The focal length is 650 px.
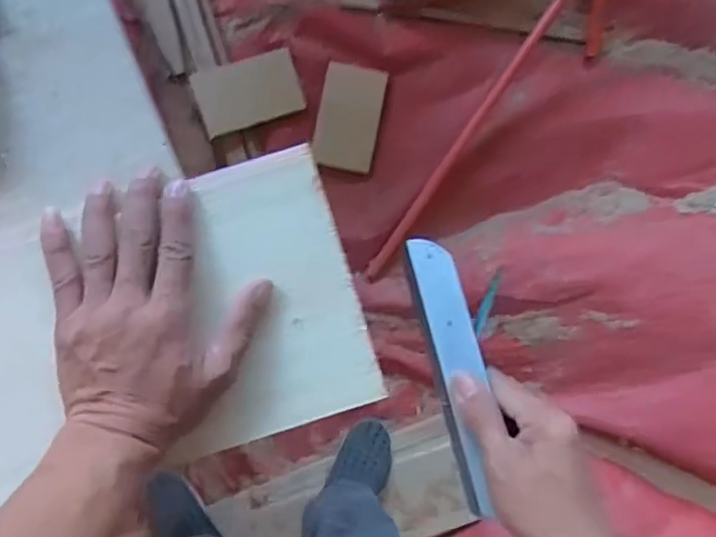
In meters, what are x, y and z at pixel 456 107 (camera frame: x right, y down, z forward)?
(0.177, -0.292, 1.195)

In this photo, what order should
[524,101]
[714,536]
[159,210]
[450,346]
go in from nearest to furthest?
[159,210] < [450,346] < [524,101] < [714,536]

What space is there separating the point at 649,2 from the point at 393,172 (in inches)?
22.00

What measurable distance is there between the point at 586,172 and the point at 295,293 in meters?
0.944

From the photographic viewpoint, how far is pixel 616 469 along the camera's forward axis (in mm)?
1304

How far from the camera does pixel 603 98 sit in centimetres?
124.0

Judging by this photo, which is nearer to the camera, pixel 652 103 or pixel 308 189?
pixel 308 189

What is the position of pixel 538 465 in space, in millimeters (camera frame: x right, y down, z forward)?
(116, 127, 427)

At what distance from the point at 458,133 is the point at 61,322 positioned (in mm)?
900

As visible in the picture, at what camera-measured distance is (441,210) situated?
121.2 cm

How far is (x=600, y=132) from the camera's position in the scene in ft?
4.065

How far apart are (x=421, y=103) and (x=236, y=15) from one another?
1.218ft

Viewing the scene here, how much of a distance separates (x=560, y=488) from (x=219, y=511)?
3.192 feet

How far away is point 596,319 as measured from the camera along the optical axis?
1273 mm

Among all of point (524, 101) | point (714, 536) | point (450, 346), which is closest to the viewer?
point (450, 346)

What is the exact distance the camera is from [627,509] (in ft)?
4.194

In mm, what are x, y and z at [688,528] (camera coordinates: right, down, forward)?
(641, 505, 1302)

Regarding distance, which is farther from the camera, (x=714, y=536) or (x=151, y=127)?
(x=714, y=536)

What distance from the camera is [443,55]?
1193 millimetres

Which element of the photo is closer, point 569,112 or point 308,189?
point 308,189

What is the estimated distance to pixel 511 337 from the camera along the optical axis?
128.3 cm

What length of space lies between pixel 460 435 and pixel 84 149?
33.8 centimetres

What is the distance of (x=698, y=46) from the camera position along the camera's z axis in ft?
4.106
